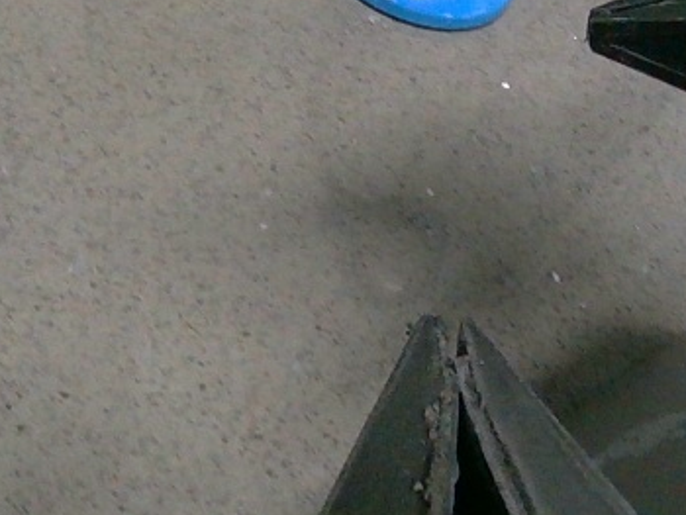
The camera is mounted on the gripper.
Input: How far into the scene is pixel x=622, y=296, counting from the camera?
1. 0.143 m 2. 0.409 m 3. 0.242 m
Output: 2
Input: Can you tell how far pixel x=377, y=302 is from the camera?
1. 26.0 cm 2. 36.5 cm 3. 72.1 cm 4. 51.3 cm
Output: 2
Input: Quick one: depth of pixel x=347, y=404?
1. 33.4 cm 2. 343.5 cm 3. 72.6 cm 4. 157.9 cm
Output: 1
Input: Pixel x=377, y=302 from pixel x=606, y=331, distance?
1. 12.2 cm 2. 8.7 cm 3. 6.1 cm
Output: 1
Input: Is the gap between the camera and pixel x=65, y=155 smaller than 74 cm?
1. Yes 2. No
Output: 1
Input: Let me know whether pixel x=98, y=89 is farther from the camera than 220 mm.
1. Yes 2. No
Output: 1
